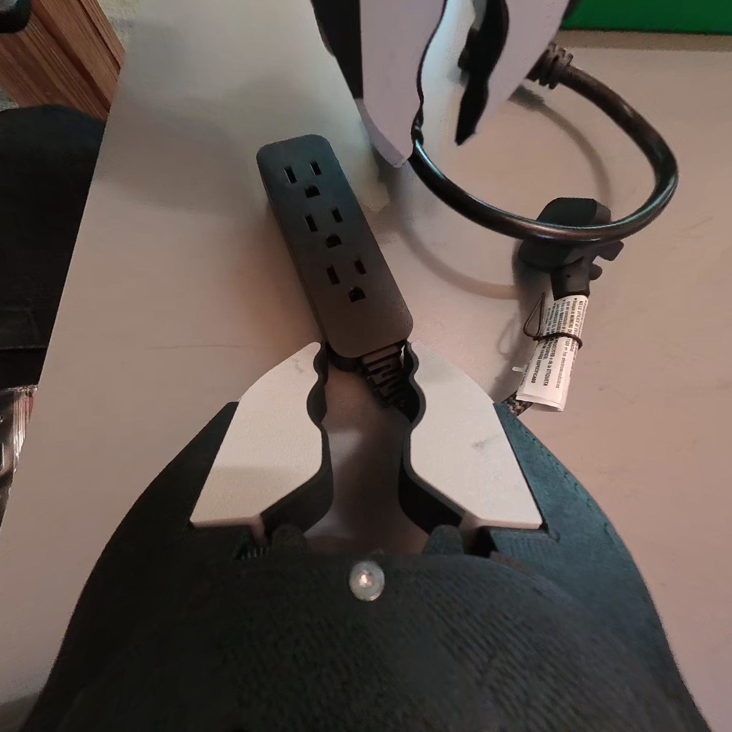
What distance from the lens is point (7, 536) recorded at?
123mm

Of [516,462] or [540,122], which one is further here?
[540,122]

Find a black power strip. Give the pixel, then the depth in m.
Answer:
[341,245], 0.140 m

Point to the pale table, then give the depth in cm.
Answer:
[178,277], 15.7 cm

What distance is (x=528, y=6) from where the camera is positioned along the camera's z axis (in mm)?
100

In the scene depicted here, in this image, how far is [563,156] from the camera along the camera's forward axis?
0.196 m

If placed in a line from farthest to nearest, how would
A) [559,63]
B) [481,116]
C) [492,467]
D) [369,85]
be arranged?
[559,63], [481,116], [369,85], [492,467]

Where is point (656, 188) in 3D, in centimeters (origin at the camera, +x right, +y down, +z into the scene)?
(14.3, -8.7, 15.1)

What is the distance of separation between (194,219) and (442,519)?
0.609 ft

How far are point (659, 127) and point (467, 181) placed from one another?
0.485 ft

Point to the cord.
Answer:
(665,169)

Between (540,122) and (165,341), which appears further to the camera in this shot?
(540,122)

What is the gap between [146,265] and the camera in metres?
0.158

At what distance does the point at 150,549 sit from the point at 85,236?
0.177 meters

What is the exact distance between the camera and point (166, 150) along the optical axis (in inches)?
6.94

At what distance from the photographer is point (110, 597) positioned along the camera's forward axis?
0.167 feet

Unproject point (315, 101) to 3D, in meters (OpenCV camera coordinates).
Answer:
(-0.032, -0.167, 0.194)

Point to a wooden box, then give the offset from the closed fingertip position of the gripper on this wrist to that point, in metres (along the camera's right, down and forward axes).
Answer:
(59,47), offset (-0.524, -0.536, 0.380)

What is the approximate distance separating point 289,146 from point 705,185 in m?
0.260

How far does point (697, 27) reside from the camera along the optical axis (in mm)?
233

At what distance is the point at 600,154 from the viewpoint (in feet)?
0.651
